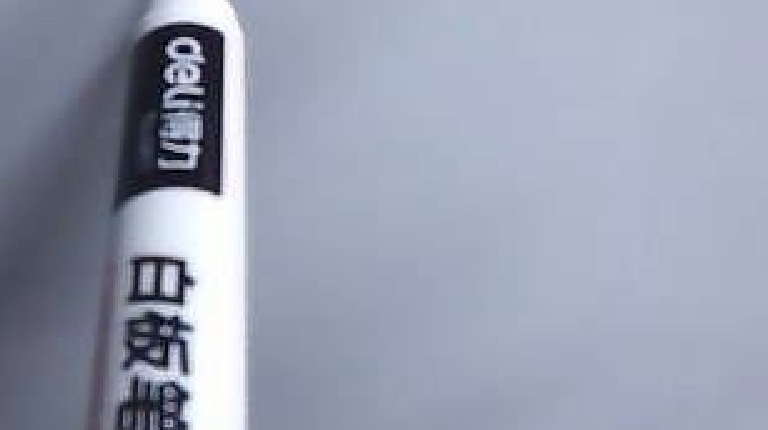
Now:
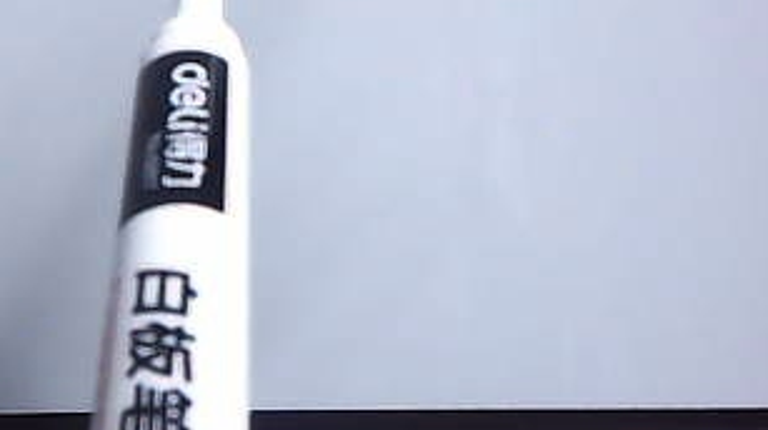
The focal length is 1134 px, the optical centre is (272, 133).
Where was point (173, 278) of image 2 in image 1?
moved
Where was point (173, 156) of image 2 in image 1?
moved
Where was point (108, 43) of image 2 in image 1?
hidden
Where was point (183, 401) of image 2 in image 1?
on the gripper
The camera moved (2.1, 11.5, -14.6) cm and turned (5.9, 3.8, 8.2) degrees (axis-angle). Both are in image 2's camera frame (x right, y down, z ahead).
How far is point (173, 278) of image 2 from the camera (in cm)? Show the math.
Match in image 1: it moved, so can't triangulate
Depth ~ 11.1 cm
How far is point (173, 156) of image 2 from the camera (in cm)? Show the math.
Match in image 1: it moved, so can't triangulate
Depth ~ 12.4 cm
